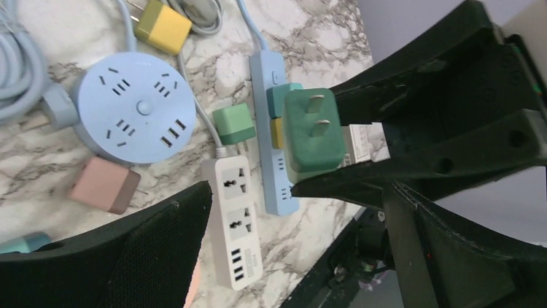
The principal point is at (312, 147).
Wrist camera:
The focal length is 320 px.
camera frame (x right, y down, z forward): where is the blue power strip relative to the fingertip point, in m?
(-0.054, -0.128, 0.284)
